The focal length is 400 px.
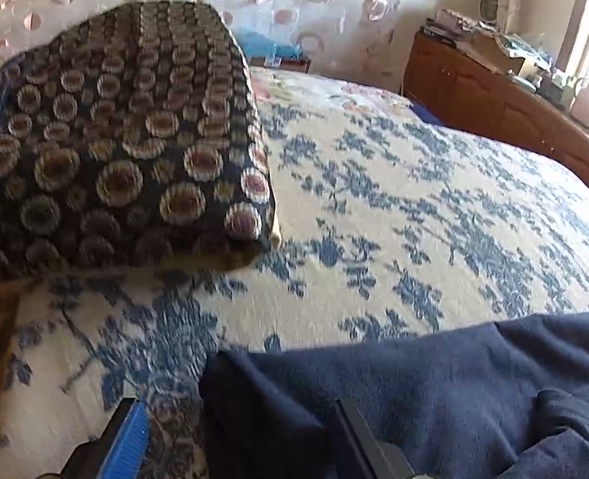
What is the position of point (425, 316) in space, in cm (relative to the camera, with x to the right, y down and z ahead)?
(7.2, 3.9, 20.5)

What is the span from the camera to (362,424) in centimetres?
9.4

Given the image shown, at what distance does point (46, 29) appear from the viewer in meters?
1.461

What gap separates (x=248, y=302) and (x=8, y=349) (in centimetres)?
11.2

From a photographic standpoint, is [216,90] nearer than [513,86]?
Yes

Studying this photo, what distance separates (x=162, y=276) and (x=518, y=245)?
0.274 m

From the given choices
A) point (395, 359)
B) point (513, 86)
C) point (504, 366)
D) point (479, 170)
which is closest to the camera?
point (395, 359)

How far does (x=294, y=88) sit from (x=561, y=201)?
3.371 feet

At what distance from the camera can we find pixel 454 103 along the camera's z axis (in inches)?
74.26

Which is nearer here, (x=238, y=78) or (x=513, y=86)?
(x=238, y=78)

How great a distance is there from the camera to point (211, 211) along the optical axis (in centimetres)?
13.9

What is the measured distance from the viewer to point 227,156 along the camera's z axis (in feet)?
0.503

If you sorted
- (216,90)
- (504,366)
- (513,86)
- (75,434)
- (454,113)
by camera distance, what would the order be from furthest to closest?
(454,113), (513,86), (216,90), (504,366), (75,434)

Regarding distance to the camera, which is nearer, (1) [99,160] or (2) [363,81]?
(1) [99,160]

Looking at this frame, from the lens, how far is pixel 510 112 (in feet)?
5.030

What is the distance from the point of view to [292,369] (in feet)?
0.443

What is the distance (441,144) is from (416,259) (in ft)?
0.753

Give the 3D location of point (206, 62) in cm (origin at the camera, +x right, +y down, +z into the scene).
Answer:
(-5.1, -11.3, 22.8)

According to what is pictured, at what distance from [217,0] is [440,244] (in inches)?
75.62

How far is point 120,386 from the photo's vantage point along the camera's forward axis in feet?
0.435

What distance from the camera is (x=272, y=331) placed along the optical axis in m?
0.174

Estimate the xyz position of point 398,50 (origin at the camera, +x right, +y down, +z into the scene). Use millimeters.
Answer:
(637, -1127, 2092)

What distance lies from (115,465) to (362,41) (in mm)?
2298
